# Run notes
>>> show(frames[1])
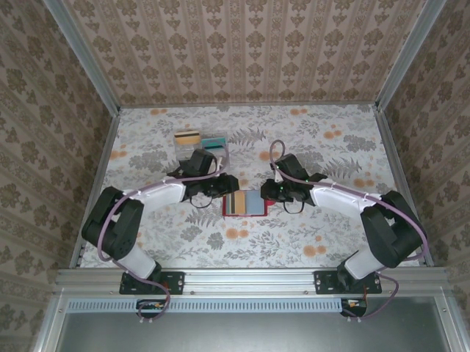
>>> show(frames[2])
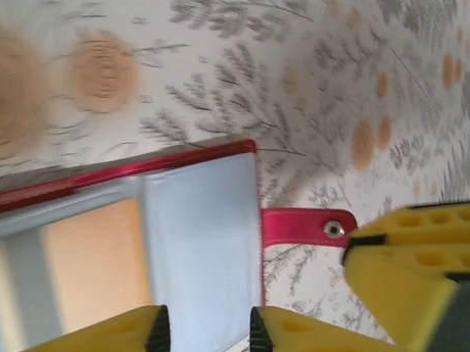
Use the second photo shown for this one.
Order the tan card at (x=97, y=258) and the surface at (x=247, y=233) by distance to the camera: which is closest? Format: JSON {"estimate": "tan card at (x=97, y=258)"}
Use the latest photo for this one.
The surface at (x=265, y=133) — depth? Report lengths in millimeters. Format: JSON {"estimate_mm": 219}
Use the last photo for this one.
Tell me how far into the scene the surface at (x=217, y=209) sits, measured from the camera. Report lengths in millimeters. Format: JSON {"estimate_mm": 182}
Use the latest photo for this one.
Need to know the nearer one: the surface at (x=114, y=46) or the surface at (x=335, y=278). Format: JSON {"estimate": "surface at (x=114, y=46)"}
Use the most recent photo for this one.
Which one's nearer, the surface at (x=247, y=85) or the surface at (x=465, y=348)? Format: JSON {"estimate": "surface at (x=465, y=348)"}
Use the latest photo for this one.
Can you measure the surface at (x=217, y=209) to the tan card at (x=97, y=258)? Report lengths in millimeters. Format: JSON {"estimate_mm": 63}
